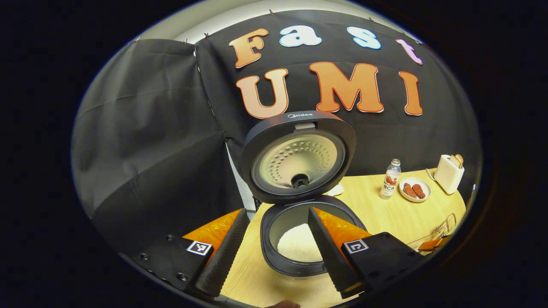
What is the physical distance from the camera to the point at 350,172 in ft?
2.198

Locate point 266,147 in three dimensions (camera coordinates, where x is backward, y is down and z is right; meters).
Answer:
(-0.219, -0.015, -0.013)

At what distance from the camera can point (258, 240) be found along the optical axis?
0.392 meters

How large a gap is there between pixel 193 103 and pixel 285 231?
0.907 m

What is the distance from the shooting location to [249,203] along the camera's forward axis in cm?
126.7

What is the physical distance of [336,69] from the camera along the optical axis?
0.475 m

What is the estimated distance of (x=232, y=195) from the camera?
105.8 cm

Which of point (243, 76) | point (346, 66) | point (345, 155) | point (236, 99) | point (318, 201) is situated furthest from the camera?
point (236, 99)

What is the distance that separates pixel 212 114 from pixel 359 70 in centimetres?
96.3

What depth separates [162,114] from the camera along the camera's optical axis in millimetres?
484

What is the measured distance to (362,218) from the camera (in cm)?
36.5

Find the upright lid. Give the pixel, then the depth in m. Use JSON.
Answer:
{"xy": [299, 156], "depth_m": 0.259}

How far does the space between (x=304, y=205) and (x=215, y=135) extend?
777mm

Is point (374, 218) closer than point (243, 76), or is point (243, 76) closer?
point (374, 218)

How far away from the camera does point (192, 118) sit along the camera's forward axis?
0.685 metres

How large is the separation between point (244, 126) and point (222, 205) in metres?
0.680

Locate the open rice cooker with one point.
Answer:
[282, 267]

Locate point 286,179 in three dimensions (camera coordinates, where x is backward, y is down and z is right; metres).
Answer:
(-0.310, 0.062, 0.027)
